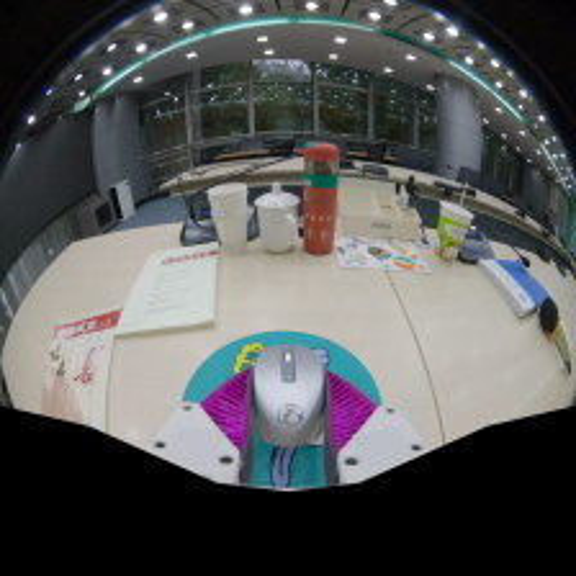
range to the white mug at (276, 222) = 41.2 cm.
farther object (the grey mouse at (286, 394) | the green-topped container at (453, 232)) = The green-topped container.
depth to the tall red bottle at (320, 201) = 39.1 cm.
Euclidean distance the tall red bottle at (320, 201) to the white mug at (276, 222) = 9.1 cm.
